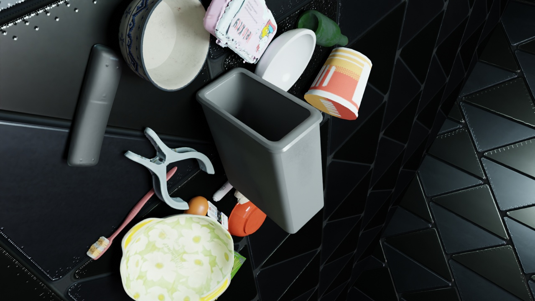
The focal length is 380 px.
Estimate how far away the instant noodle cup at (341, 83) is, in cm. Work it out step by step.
Edge pixels: (355, 50), (327, 114)
Actual size ≈ 15.3 cm
Size in pixels = sqrt((355 - 327)^2 + (114 - 50)^2) = 70 px
Depth = focal length * actual size / size in pixels = 380 * 15.3 / 70 = 83.1 cm
